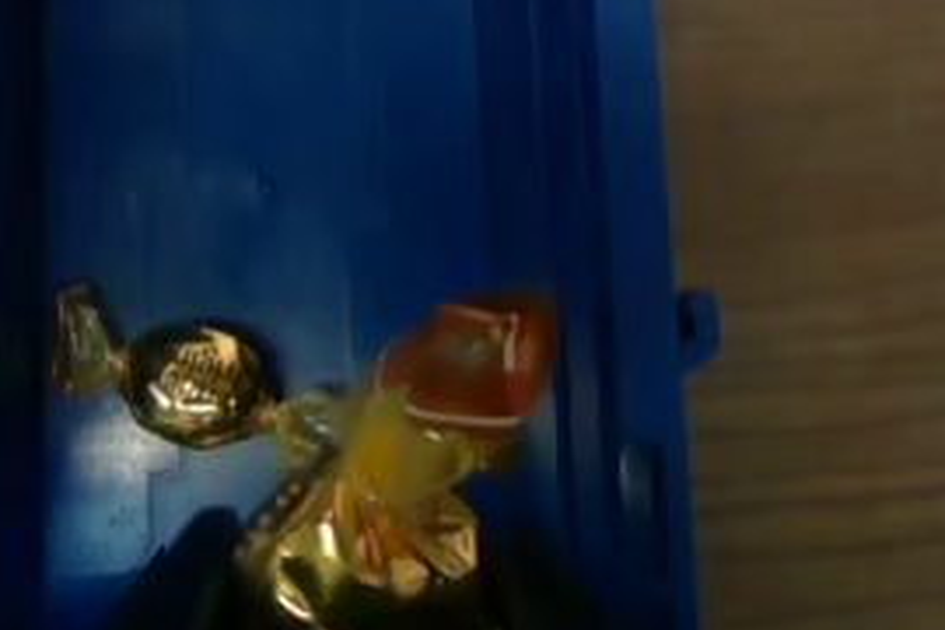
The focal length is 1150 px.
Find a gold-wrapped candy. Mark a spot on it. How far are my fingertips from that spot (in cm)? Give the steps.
Where the fingertips would meet: at (385, 513), depth ≈ 9.9 cm
Gold-wrapped candy: at (190, 379), depth ≈ 19.4 cm
Ahead = object depth − fingertip depth = 19.4 − 9.9 = 9.5 cm
Right of the fingertips ≈ -3.3 cm
Down from the fingertips ≈ 0.6 cm
Total distance = √(ahead² + right² + down²) = √(9.5² + (-3.3)² + 0.6²) = 10.1 cm
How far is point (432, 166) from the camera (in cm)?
21.1
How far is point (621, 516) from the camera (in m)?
0.131
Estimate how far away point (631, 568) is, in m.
0.129
